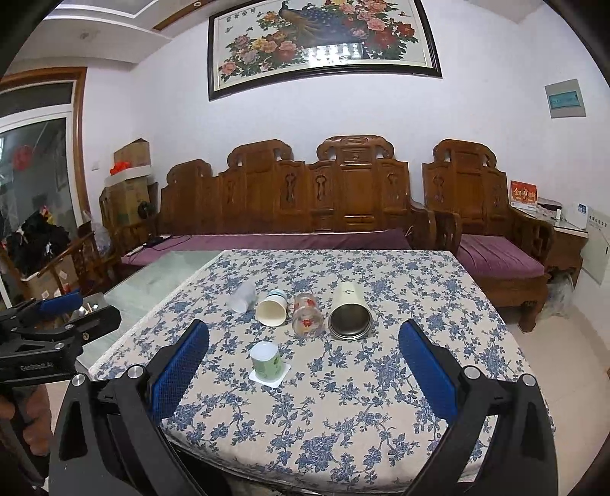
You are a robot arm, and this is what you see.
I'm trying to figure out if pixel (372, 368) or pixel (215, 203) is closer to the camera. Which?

pixel (372, 368)

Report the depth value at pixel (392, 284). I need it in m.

roughly 0.655 metres

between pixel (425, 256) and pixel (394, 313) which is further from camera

pixel (425, 256)

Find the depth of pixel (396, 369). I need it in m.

roughly 0.373 metres

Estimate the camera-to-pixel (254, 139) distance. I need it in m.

roughly 1.597 metres

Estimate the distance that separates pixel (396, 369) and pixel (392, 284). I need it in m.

roughly 0.322 metres

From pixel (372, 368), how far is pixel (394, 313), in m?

roughly 0.185 metres

